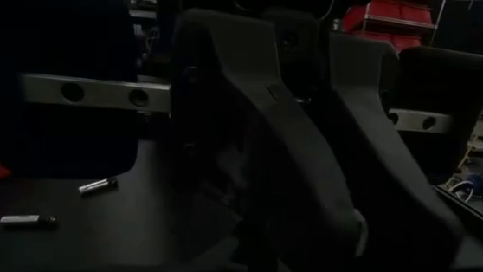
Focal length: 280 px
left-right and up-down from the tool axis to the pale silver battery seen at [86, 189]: Left: 24 cm, down: 10 cm
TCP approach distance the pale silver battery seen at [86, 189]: 21 cm
